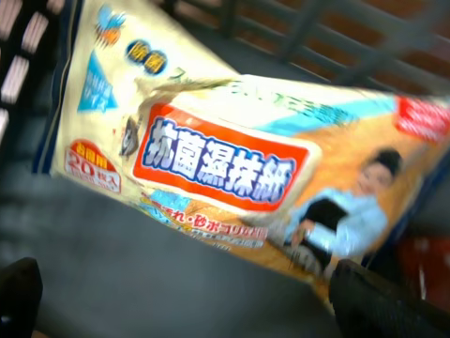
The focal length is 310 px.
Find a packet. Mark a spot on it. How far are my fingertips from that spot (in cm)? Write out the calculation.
Where the fingertips would meet: pixel (179, 277), depth ≈ 9.5 cm
Packet: pixel (276, 165), depth ≈ 15.6 cm
Forward = object depth − fingertip depth = 15.6 − 9.5 = 6.1 cm
Right of the fingertips ≈ 4.9 cm
Down from the fingertips ≈ -3.6 cm
Straight-line distance = √(forward² + right² + down²) = √(6.1² + 4.9² + (-3.6)²) = 8.6 cm
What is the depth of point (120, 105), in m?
0.163
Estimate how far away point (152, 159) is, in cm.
16.5
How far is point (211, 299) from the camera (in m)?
0.206
